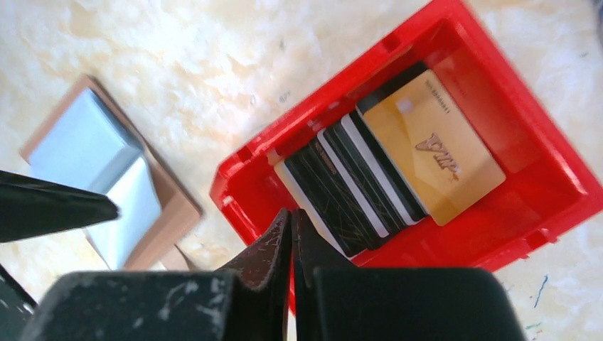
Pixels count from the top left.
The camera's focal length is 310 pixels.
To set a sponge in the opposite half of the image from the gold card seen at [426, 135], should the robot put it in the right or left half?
Left
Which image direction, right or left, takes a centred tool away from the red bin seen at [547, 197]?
Left
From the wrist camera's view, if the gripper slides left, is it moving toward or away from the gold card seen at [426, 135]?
Away from
